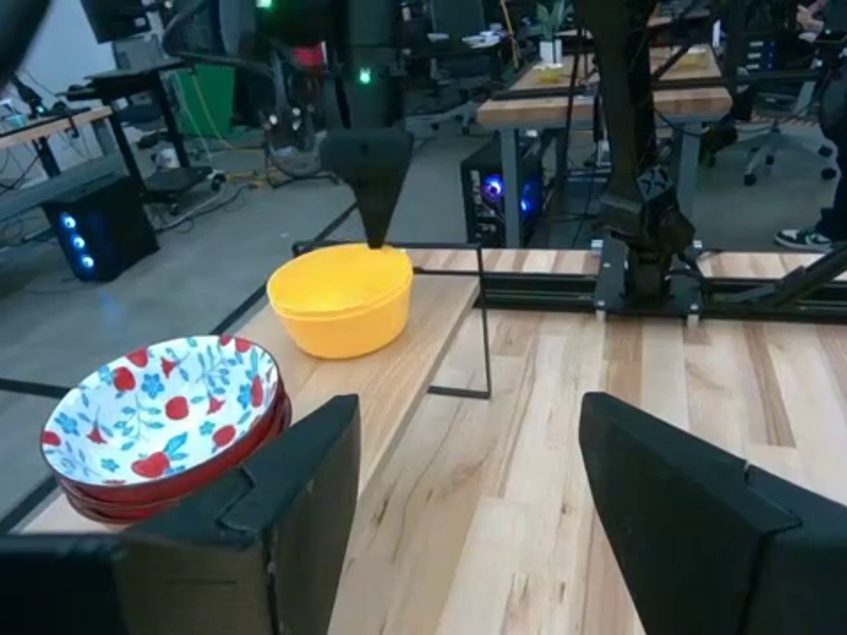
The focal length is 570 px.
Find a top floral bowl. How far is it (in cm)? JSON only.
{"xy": [143, 425], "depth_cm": 33.8}
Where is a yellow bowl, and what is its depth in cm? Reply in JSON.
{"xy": [339, 291], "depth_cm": 48.7}
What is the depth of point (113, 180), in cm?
322.3
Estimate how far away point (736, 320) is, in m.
0.69
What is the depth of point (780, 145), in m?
3.48
